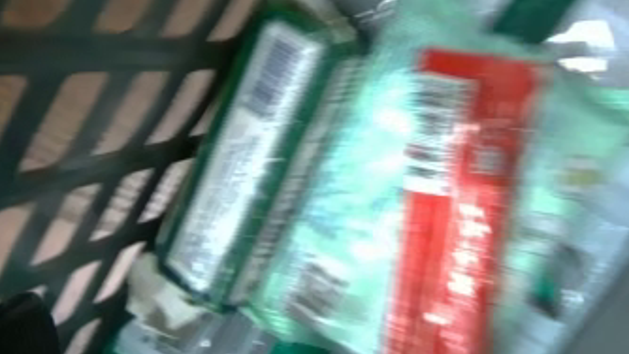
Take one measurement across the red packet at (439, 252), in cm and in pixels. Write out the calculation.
Physical size ≈ 2.7 cm
Opposite edges: (401, 247), (498, 260)
Size in pixels = √((498 - 401)² + (260 - 247)²) = 98 px
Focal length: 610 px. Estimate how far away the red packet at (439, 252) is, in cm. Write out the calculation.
Distance = focal length × physical size / size in pixels = 610 × 2.7 / 98 = 16.8 cm
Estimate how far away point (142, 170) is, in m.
0.171
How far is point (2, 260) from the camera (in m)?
0.139
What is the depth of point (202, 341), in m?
0.217
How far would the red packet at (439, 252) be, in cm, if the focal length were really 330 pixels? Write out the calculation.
Distance = focal length × physical size / size in pixels = 330 × 2.7 / 98 = 9.1 cm
